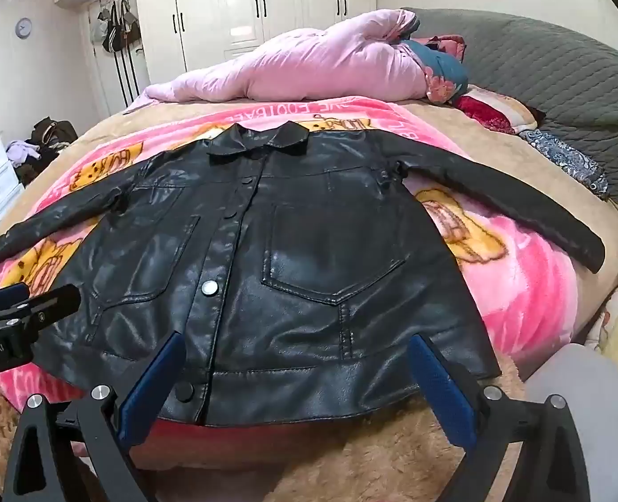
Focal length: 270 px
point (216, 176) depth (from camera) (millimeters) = 435
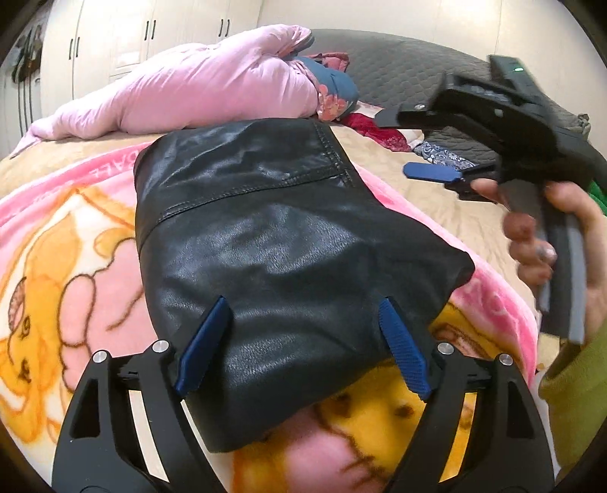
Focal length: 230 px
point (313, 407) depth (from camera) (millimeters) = 140
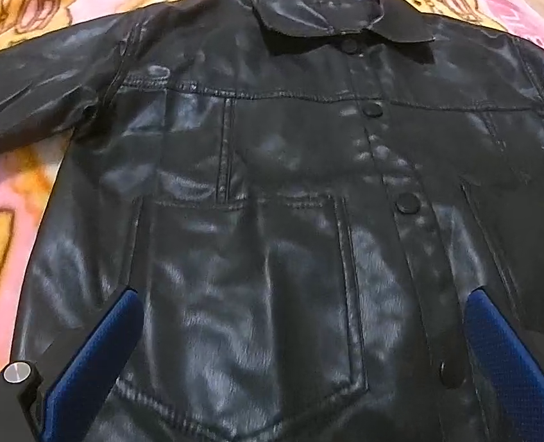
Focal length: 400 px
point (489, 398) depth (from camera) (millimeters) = 180
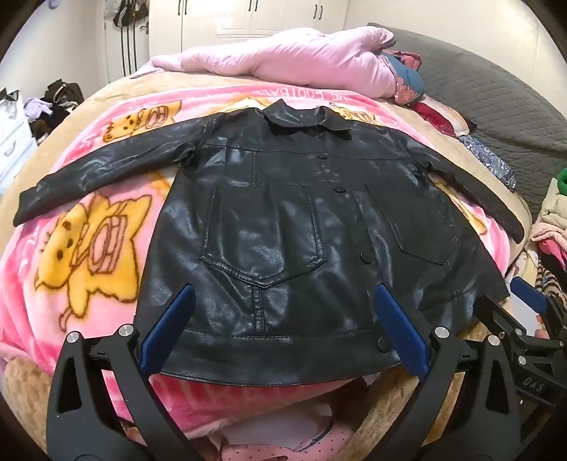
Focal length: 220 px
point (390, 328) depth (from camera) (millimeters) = 89
